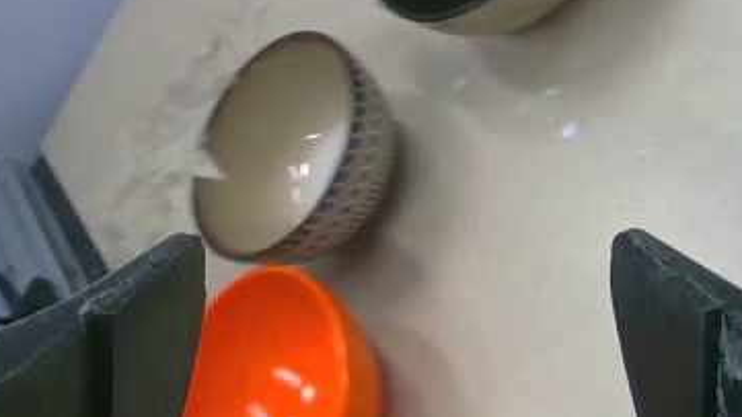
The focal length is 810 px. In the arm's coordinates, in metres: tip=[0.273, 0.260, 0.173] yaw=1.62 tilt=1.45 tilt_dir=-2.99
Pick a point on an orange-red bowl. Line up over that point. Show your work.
Orange-red bowl: pixel (282, 411)
Spot straight below the gripper: (738, 399)
Error right in the image ≈ -0.191 m
Error up in the image ≈ 0.019 m
Image right, in the arm's axes = (cos(yaw), sin(yaw)) = (cos(1.62), sin(1.62)) = (-0.049, 0.999)
Image up, in the arm's axes = (-sin(yaw), cos(yaw)) = (-0.999, -0.049)
Move = error right * image right + error up * image up = -0.191 * (-0.049, 0.999) + 0.019 * (-0.999, -0.049) = (-0.010, -0.192) m
New position = tip + move = (0.273, 0.260) + (-0.010, -0.192) = (0.263, 0.068) m
Distance to move = sqrt((-0.010)^2 + (-0.192)^2) = 0.192 m
Lined up before moving (within 0.02 m)? 0.192 >= 0.02, so no
